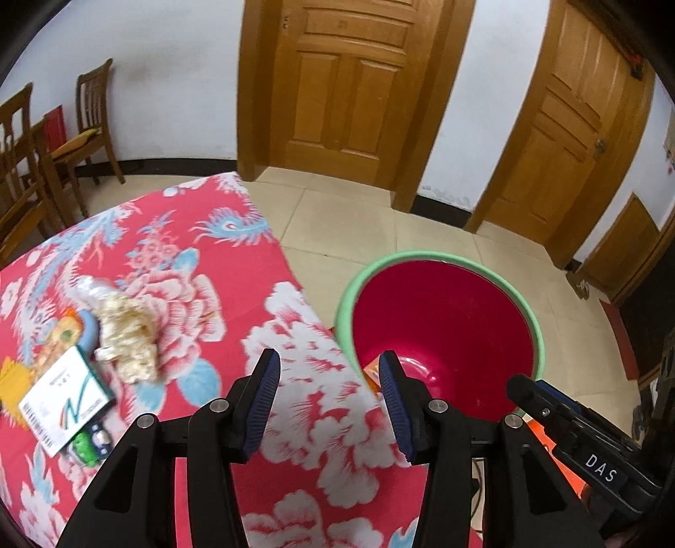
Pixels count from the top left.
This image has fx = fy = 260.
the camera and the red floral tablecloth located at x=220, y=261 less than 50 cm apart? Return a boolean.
true

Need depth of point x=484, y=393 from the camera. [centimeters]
31.3 cm

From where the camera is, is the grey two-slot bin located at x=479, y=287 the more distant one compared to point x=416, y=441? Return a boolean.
grey two-slot bin not found

